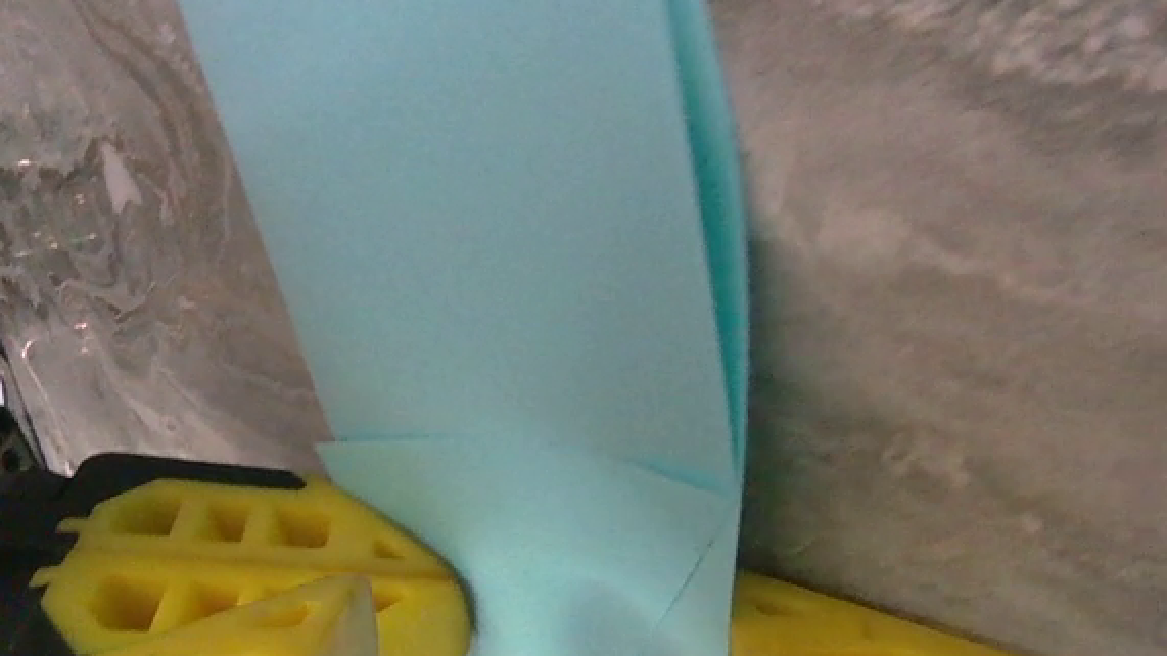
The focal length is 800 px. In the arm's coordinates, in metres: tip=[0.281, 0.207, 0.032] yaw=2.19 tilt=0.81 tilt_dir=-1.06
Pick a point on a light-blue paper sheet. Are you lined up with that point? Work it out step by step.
Light-blue paper sheet: at (444, 11)
Where the gripper would land, going straight down: (618, 548)
Gap right in the image ≈ -0.028 m
Gap up in the image ≈ 0.066 m
Image right, in the arm's axes = (cos(yaw), sin(yaw)) = (cos(2.19), sin(2.19)) = (-0.580, 0.814)
Image up, in the arm's axes = (-sin(yaw), cos(yaw)) = (-0.814, -0.580)
Move = gap right * image right + gap up * image up = -0.028 * (-0.580, 0.814) + 0.066 * (-0.814, -0.580) = (-0.037, -0.061) m
Target = tip + move = (0.281, 0.207) + (-0.037, -0.061) = (0.244, 0.146) m
Distance to move = sqrt((-0.037)^2 + (-0.061)^2) = 0.071 m
Lined up (within 0.02 m)? 0.071 >= 0.02, so no
